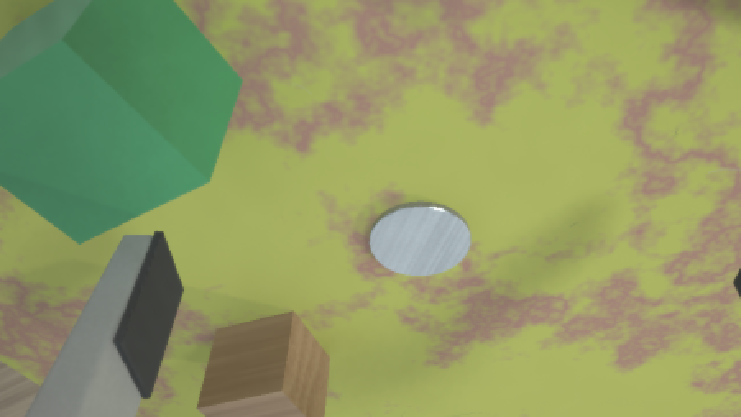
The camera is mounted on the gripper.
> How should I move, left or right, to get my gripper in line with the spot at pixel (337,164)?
Should be left.
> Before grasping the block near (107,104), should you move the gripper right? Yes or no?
No.
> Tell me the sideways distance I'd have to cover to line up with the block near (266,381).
Looks like 4.3 cm to the left.
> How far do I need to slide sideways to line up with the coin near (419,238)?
For the coin near (419,238): 0.6 cm to the left.
